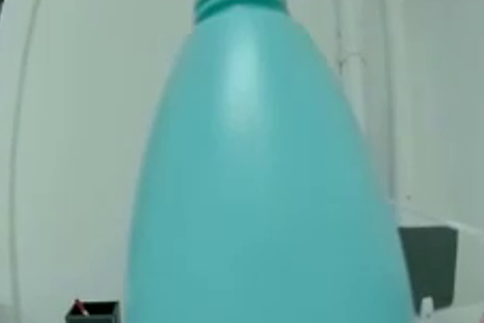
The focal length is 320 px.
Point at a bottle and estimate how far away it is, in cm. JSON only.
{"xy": [270, 311], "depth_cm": 5.2}
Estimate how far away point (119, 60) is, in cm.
80.3
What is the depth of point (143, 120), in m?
0.829
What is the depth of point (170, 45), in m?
0.853
